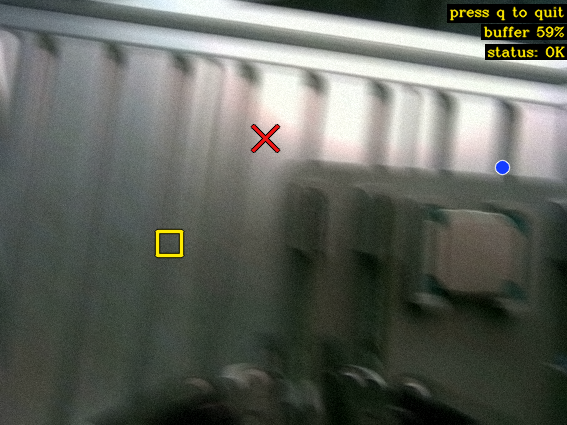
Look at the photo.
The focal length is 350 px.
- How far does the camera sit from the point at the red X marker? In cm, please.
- 20.3 cm
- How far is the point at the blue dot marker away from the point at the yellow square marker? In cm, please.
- 20.5 cm
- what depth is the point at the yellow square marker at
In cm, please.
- 19.9 cm
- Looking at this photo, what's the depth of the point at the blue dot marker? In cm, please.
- 21.2 cm
